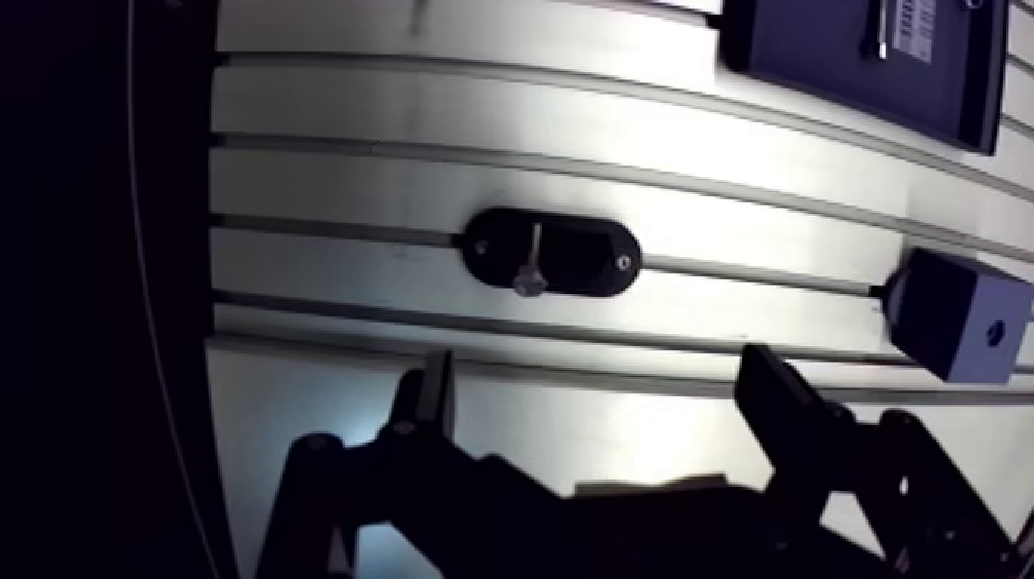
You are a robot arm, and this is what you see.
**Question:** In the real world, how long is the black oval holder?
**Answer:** I'd guess 11.2 centimetres.

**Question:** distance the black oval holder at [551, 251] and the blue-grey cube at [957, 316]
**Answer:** Straight line: 26.9 centimetres.

